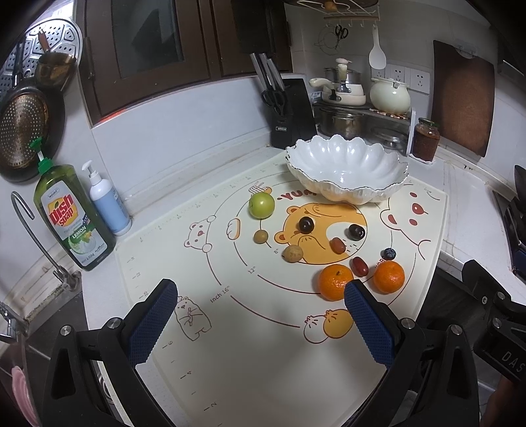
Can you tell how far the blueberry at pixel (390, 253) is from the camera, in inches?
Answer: Its depth is about 10.4in.
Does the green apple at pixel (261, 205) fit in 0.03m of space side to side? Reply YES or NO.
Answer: NO
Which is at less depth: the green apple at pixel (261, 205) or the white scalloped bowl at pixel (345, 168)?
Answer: Closer: the green apple
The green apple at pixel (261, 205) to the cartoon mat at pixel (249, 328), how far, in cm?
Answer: Close to 20.7cm.
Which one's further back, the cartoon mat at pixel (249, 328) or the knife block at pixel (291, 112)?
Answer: The knife block, I'd say.
